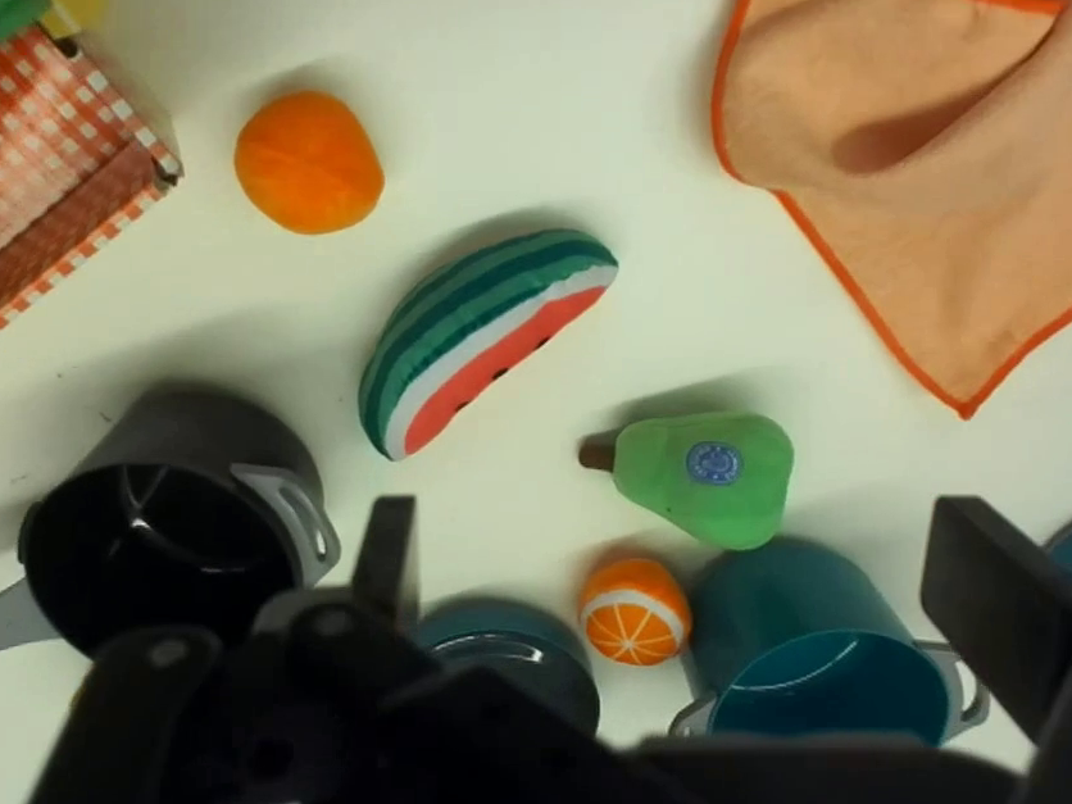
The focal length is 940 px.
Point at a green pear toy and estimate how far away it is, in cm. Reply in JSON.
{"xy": [711, 475], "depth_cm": 41.5}
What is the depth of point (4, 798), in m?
0.556
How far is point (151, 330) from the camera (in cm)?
42.8
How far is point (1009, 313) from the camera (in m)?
0.433
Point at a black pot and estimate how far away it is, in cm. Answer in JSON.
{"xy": [208, 434], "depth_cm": 39.0}
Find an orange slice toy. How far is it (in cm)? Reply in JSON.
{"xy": [635, 614], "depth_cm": 47.3}
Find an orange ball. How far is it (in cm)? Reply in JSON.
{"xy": [309, 160], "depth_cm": 35.5}
